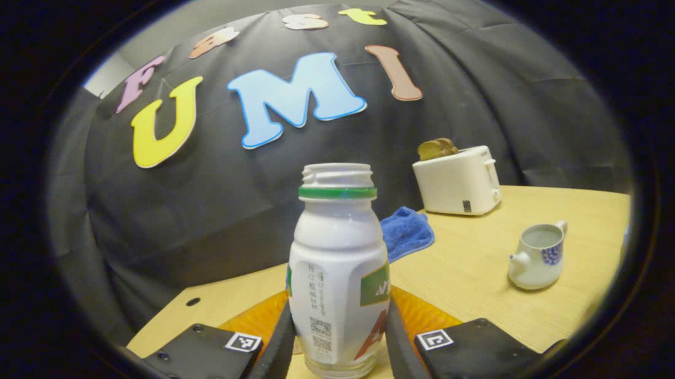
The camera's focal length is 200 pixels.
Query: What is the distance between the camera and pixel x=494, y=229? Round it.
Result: 0.28 m
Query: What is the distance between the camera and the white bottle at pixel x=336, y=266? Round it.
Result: 0.08 m
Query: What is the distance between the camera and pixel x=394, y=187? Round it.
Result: 0.59 m
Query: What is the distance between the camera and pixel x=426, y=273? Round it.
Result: 0.25 m
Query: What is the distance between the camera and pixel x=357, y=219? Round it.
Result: 0.09 m
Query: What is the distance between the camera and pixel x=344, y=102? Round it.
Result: 0.56 m
